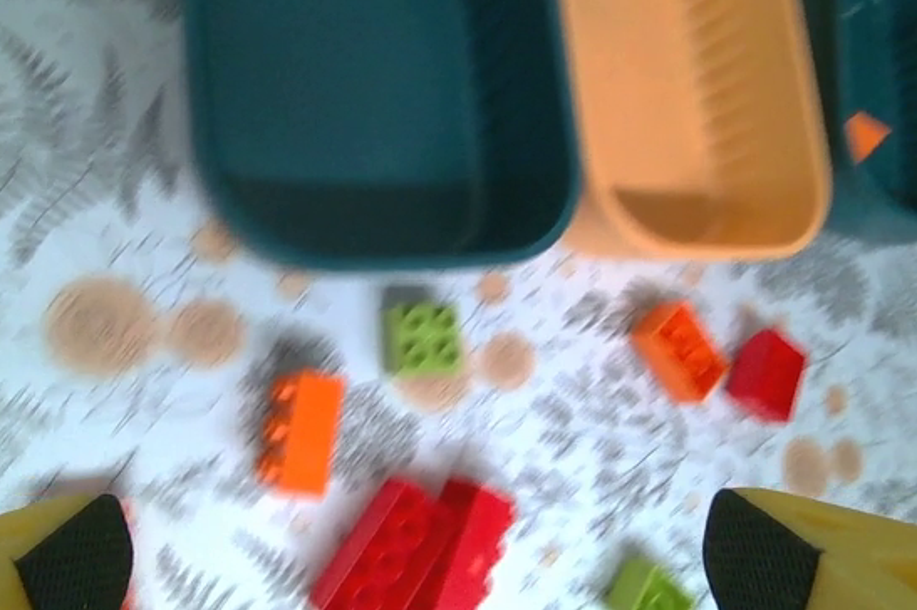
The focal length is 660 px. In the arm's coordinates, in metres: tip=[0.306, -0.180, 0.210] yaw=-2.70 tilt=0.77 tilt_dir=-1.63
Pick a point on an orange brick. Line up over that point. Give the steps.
Orange brick: pixel (300, 431)
Where the gripper would land: (216, 457)
Gap right in the picture ≈ 0.027 m
Gap up in the picture ≈ 0.010 m
Picture right, in the arm's axes = (cos(yaw), sin(yaw)) = (cos(-2.70), sin(-2.70)) = (-0.904, -0.427)
Picture up, in the arm's axes = (-sin(yaw), cos(yaw)) = (0.427, -0.904)
Move = gap right × picture right + gap up × picture up = 0.027 × (-0.904, -0.427) + 0.010 × (0.427, -0.904) = (-0.020, -0.021) m
New position = tip + move = (0.306, -0.180) + (-0.020, -0.021) = (0.286, -0.201) m
Length of the move = √((-0.020)² + (-0.021)²) = 0.029 m
Lined up to begin with (within 0.02 m)? 0.029 ≥ 0.02, so no
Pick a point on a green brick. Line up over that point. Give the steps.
Green brick: pixel (421, 334)
Where the gripper would land: (216, 457)
Gap right in the picture ≈ 0.084 m
Gap up in the picture ≈ 0.051 m
Picture right, in the arm's axes = (cos(yaw), sin(yaw)) = (cos(-2.70), sin(-2.70)) = (-0.904, -0.427)
Picture up, in the arm's axes = (-sin(yaw), cos(yaw)) = (0.427, -0.904)
Move = gap right × picture right + gap up × picture up = 0.084 × (-0.904, -0.427) + 0.051 × (0.427, -0.904) = (-0.054, -0.082) m
New position = tip + move = (0.306, -0.180) + (-0.054, -0.082) = (0.252, -0.262) m
Length of the move = √((-0.054)² + (-0.082)²) = 0.098 m
Lined up to begin with (within 0.02 m)? 0.098 ≥ 0.02, so no
